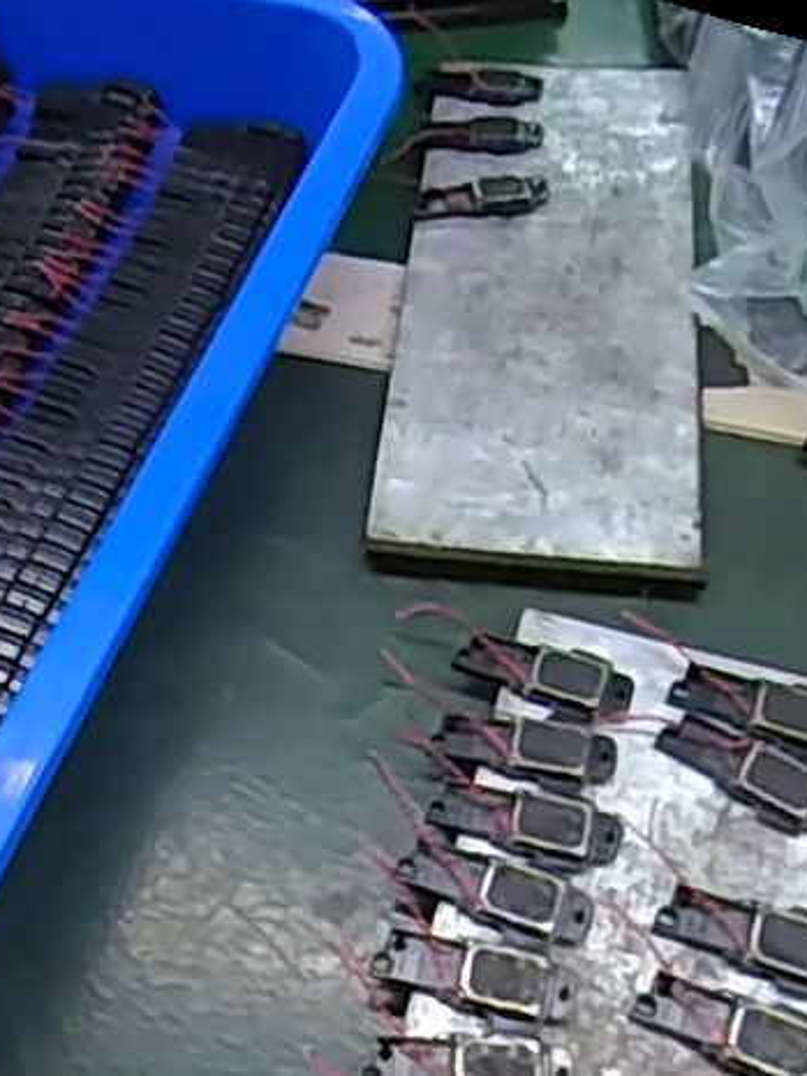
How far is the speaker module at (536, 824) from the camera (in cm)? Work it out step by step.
Edge pixels: (438, 794), (619, 852)
Actual size ≈ 4.0 cm
Apparent size = sqrt((619 - 438)^2 + (852 - 794)^2) = 190 px
Focal length ≈ 1380 px
Distance = focal length * actual size / apparent size = 1380 * 4.0 / 190 = 29.1 cm
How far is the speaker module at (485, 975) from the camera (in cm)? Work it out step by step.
Edge pixels: (375, 952), (572, 996)
Actual size ≈ 4.0 cm
Apparent size = sqrt((572 - 375)^2 + (996 - 952)^2) = 202 px
Distance = focal length * actual size / apparent size = 1380 * 4.0 / 202 = 27.3 cm
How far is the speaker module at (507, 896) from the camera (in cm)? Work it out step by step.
Edge pixels: (401, 858), (591, 923)
Actual size ≈ 4.1 cm
Apparent size = sqrt((591 - 401)^2 + (923 - 858)^2) = 201 px
Distance = focal length * actual size / apparent size = 1380 * 4.1 / 201 = 28.1 cm
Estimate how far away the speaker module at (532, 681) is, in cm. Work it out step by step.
Edge pixels: (459, 647), (628, 707)
Actual size ≈ 4.0 cm
Apparent size = sqrt((628 - 459)^2 + (707 - 647)^2) = 179 px
Distance = focal length * actual size / apparent size = 1380 * 4.0 / 179 = 30.8 cm
